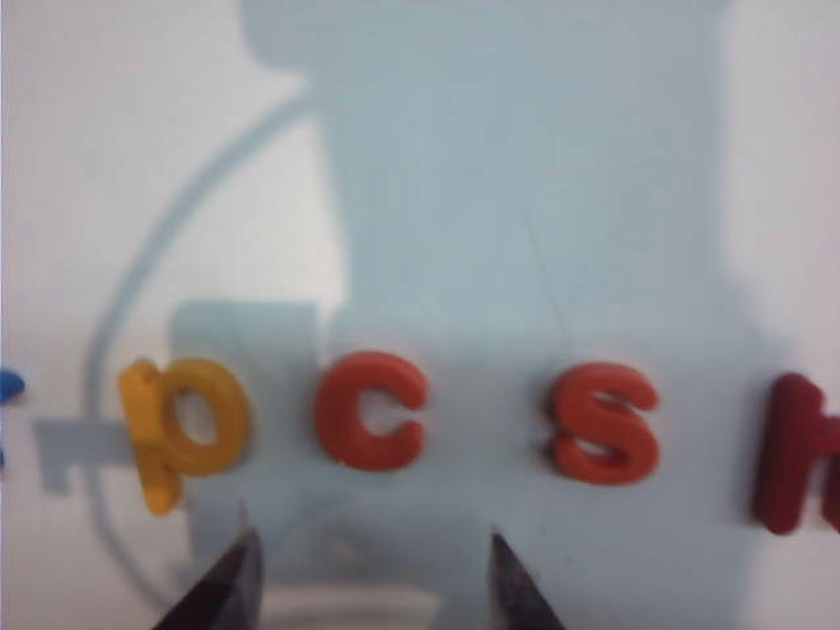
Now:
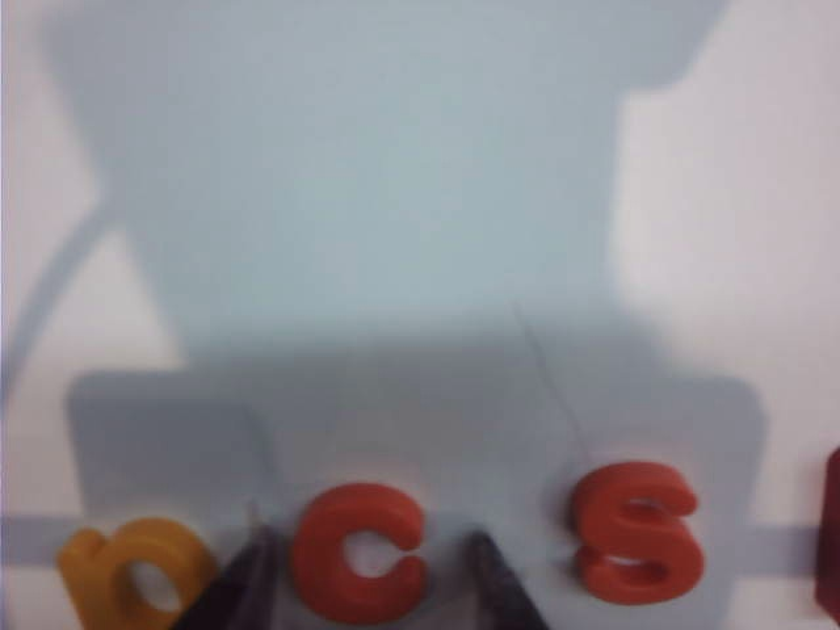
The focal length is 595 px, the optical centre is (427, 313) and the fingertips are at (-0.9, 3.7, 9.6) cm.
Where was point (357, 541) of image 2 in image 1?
[370, 396]
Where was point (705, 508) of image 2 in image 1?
[664, 408]
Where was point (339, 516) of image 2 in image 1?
[358, 373]
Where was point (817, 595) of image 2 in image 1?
[754, 501]
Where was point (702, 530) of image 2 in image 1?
[660, 427]
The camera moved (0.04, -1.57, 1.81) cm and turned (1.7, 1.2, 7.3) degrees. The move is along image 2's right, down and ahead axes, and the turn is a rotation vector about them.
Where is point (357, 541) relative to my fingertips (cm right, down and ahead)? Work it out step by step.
Same point in image 1: (370, 396)
Lens distortion: small
Corrected for the turn = (370, 396) rotated by (-1.7, -1.2, -7.3) degrees = (369, 422)
Shift in y = 422 - 541 = -119 px
Pixels from centre = 422 - 313 = 109 px
Depth = (focal length * move down - pixels from centre * move ahead) / shift = (595 * (-1.57) - 109 * 1.81) / (-119) = (-934.15 - 197.29) / (-119) = -1131.44 / (-119) = 9.5 cm
Right of the camera = (x - centre x) * depth / focal length = (357 - 427) * 9.5 / 595 = -1.1 cm
Down from the camera = (y - centre y) * depth / focal length = (541 - 313) * 9.5 / 595 = 3.6 cm
Offset = (right, down, depth) - fingertips = (-1.1, 3.6, 9.5) - (-0.9, 3.7, 9.6) = (-0.2, -0.1, -0.1) cm
Would closing now pinch that exact spot? yes
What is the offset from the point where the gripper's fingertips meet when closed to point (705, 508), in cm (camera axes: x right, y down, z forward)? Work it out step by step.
Same point in image 1: (664, 408)
Lens distortion: small
Corrected for the turn = (664, 408) rotated by (-1.7, -1.2, -7.3) degrees = (662, 395)
Shift in y = 395 - 508 = -113 px
Pixels from centre = 395 - 313 = 82 px
Depth = (focal length * move down - pixels from centre * move ahead) / shift = (595 * (-1.57) - 82 * 1.81) / (-113) = (-934.15 - 148.42) / (-113) = -1082.57 / (-113) = 9.6 cm
Right of the camera = (x - centre x) * depth / focal length = (705 - 427) * 9.6 / 595 = 4.5 cm
Down from the camera = (y - centre y) * depth / focal length = (508 - 313) * 9.6 / 595 = 3.1 cm
Offset = (right, down, depth) - fingertips = (4.5, 3.1, 9.6) - (-0.9, 3.7, 9.6) = (5.4, -0.6, 0.0) cm
Would closing now pinch that exact spot? no
